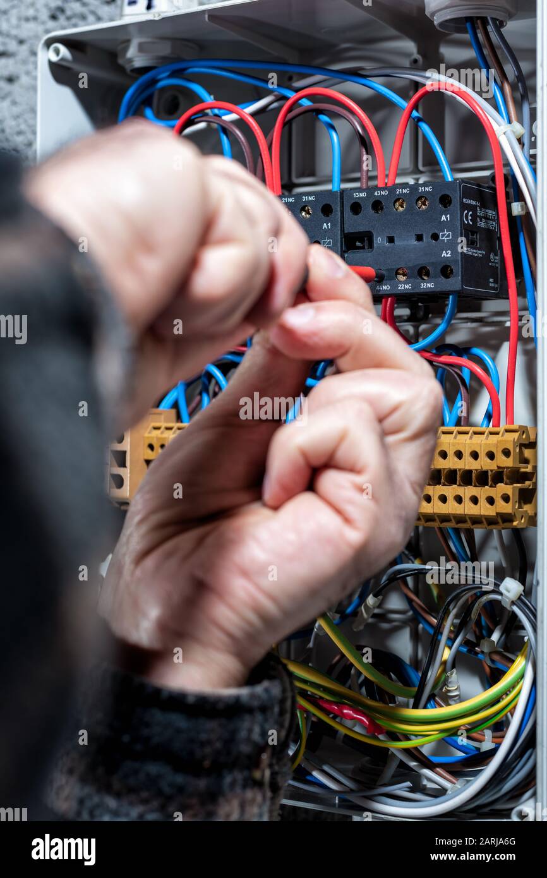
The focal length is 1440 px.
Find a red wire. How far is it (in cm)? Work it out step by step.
Pixel: (501, 211)
Opposite edges: (437, 84), (513, 421)
Size in pixels = sqrt((513 - 437)^2 + (421 - 84)^2) = 345 px
Actual size ≈ 10.2 cm
Distance = focal length * actual size / size in pixels = 1440 * 10.2 / 345 = 42.6 cm
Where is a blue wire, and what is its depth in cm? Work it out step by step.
Pixel: (304, 71)
Opposite edges: (146, 74), (432, 132)
Size in pixels = sqrt((432 - 146)^2 + (132 - 74)^2) = 292 px
Actual size ≈ 9.3 cm
Distance = focal length * actual size / size in pixels = 1440 * 9.3 / 292 = 45.9 cm
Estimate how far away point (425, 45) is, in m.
0.470
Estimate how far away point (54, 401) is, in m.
0.225
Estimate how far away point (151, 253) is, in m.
0.250
